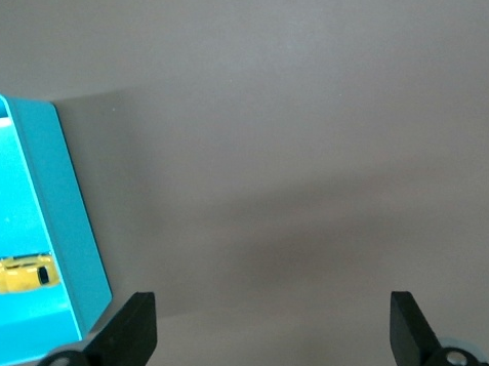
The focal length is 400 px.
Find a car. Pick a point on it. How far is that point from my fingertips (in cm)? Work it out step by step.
Where the fingertips would meet: at (274, 298), depth ≈ 16.4 cm
Car: at (25, 274), depth ≈ 52.9 cm
Ahead = object depth − fingertip depth = 52.9 − 16.4 = 36.5 cm
Right of the fingertips ≈ -35.8 cm
Down from the fingertips ≈ 10.7 cm
Total distance = √(ahead² + right² + down²) = √(36.5² + (-35.8)² + 10.7²) = 52.2 cm
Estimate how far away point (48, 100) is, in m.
0.536
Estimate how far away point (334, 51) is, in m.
0.528
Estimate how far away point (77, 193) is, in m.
0.543
